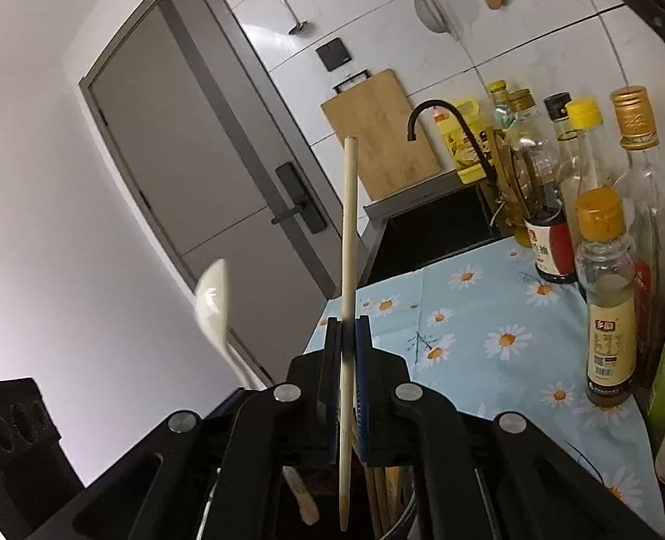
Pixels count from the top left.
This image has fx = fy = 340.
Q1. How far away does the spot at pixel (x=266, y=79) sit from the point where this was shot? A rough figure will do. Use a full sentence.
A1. The camera sees the spot at pixel (x=266, y=79) at a depth of 39 inches.

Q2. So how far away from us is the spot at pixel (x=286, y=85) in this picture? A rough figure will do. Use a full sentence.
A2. The scene depth at the spot at pixel (x=286, y=85) is 39 inches.

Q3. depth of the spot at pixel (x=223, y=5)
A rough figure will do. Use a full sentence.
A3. In this image, the depth of the spot at pixel (x=223, y=5) is roughly 35 inches.

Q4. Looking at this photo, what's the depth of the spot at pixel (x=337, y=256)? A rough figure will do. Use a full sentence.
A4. The spot at pixel (x=337, y=256) lies at roughly 51 inches from the camera.

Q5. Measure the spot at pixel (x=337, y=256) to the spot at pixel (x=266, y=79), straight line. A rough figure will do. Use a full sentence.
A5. The segment joining the spot at pixel (x=337, y=256) and the spot at pixel (x=266, y=79) has a length of 28 inches.

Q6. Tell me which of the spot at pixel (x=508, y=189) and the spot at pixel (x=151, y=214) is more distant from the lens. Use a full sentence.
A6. Of the spot at pixel (x=508, y=189) and the spot at pixel (x=151, y=214), the camera is farther from the spot at pixel (x=151, y=214).

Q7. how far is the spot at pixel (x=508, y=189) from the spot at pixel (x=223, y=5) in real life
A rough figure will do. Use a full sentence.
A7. In the real scene, the spot at pixel (x=223, y=5) and the spot at pixel (x=508, y=189) are separated by 45 inches, point to point.

